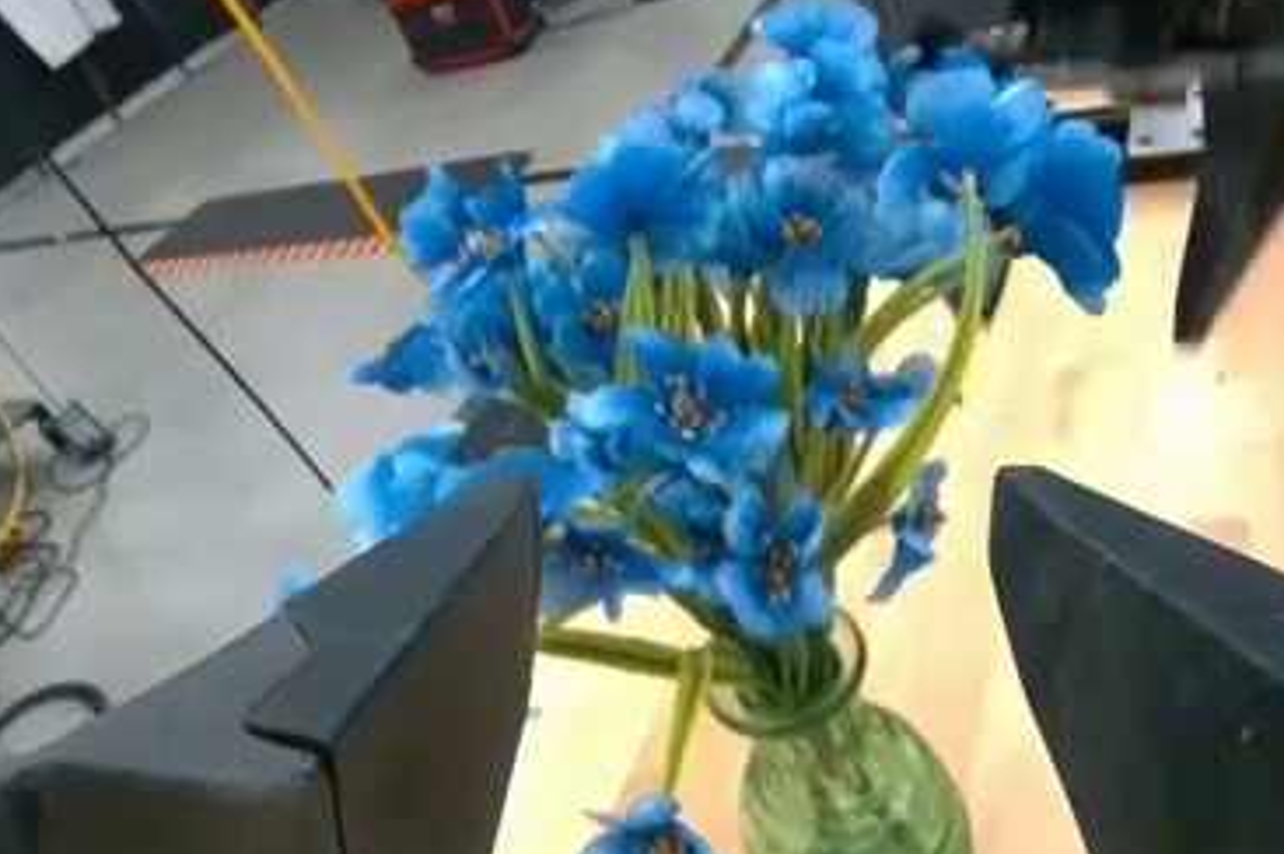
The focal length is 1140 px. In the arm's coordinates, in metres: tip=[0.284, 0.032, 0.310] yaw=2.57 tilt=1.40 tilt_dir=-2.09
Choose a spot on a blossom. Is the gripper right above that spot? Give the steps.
Blossom: pixel (648, 852)
Where the gripper would land: below the image
Error right in the image ≈ -0.044 m
Error up in the image ≈ 0.036 m
Image right, in the arm's axes = (cos(yaw), sin(yaw)) = (cos(2.57), sin(2.57)) = (-0.841, 0.541)
Image up, in the arm's axes = (-sin(yaw), cos(yaw)) = (-0.541, -0.841)
Move = error right * image right + error up * image up = -0.044 * (-0.841, 0.541) + 0.036 * (-0.541, -0.841) = (0.018, -0.054) m
Target = tip + move = (0.284, 0.032) + (0.018, -0.054) = (0.302, -0.022) m
Distance to move = sqrt(0.018^2 + (-0.054)^2) = 0.057 m
Lined up (within 0.02 m)? 0.057 >= 0.02, so no
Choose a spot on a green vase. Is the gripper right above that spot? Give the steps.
Green vase: pixel (851, 806)
Where the gripper would land: below the image
Error right in the image ≈ -0.027 m
Error up in the image ≈ 0.140 m
Image right, in the arm's axes = (cos(yaw), sin(yaw)) = (cos(2.57), sin(2.57)) = (-0.841, 0.541)
Image up, in the arm's axes = (-sin(yaw), cos(yaw)) = (-0.541, -0.841)
Move = error right * image right + error up * image up = -0.027 * (-0.841, 0.541) + 0.140 * (-0.541, -0.841) = (-0.053, -0.132) m
Target = tip + move = (0.284, 0.032) + (-0.053, -0.132) = (0.231, -0.100) m
Distance to move = sqrt((-0.053)^2 + (-0.132)^2) = 0.142 m
Lined up (within 0.02 m)? 0.142 >= 0.02, so no
